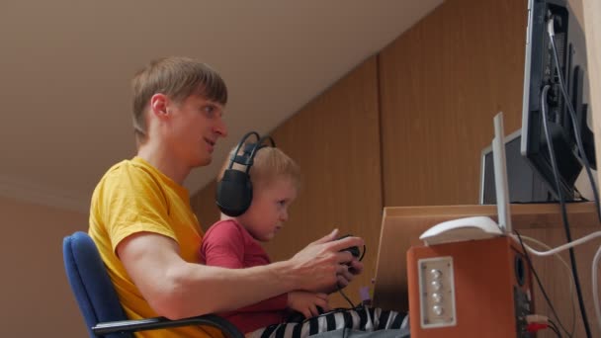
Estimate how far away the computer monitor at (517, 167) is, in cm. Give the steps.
Endpoints: (480, 199), (556, 199)
Physical size ≈ 19.9 cm
Size in pixels = 556 - 480 = 76 px
Focal length ≈ 780 px
Distance = focal length · physical size / size in pixels = 780 · 19.9 / 76 = 204.2 cm
